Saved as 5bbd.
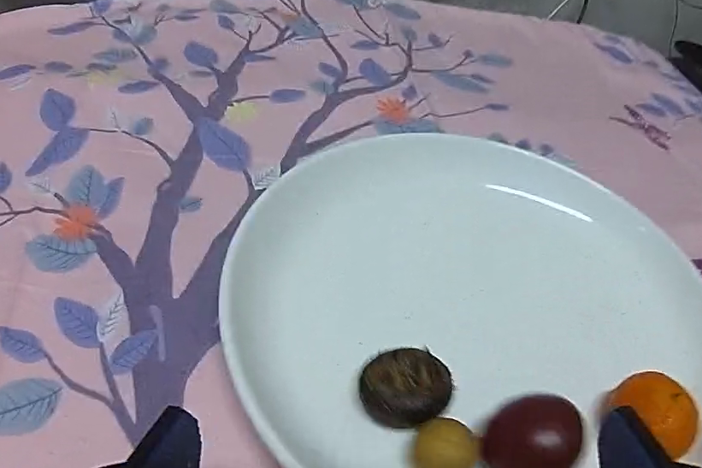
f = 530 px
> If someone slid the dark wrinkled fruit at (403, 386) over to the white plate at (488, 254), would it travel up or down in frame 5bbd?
up
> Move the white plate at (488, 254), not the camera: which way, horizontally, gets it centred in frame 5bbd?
left
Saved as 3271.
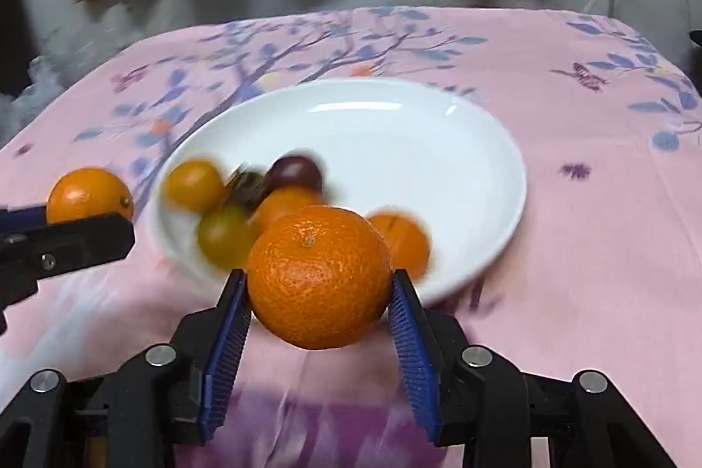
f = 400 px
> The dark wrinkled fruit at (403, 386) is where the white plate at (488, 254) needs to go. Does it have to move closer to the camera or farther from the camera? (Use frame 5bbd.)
closer
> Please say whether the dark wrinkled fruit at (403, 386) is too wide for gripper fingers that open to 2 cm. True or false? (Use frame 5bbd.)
true
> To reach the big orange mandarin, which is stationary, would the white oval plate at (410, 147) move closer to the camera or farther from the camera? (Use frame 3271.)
closer
